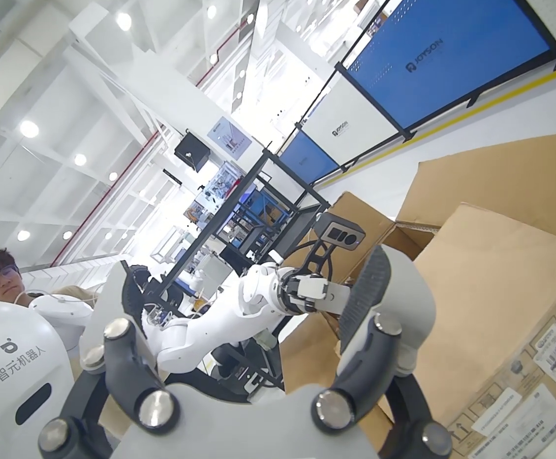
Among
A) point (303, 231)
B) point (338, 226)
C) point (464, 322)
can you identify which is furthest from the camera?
point (303, 231)

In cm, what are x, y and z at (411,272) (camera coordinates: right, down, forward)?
(4.8, 1.6, 8.8)

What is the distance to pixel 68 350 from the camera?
42.6 cm

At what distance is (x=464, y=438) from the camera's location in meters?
0.21

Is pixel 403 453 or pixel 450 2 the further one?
pixel 450 2

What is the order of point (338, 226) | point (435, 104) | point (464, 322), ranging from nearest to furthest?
point (464, 322)
point (338, 226)
point (435, 104)

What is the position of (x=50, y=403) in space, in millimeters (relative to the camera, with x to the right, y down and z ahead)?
(-316, 243, 285)

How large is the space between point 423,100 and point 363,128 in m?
0.75

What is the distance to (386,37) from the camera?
2028 millimetres

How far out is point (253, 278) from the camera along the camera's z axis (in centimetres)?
42.2

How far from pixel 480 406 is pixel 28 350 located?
52.7 cm

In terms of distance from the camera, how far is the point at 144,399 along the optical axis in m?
0.06

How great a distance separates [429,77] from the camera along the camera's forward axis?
207.5 cm

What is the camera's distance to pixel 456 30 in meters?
1.70

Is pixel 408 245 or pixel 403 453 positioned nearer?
pixel 403 453

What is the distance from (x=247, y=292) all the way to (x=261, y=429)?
0.37 meters

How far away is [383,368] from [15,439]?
1.396 feet

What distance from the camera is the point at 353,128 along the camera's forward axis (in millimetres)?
3045

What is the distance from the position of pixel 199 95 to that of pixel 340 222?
15.209 feet

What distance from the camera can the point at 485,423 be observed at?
20.7cm

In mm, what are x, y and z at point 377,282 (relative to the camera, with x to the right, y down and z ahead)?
(36, 20, 90)

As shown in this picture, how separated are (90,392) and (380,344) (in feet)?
0.29
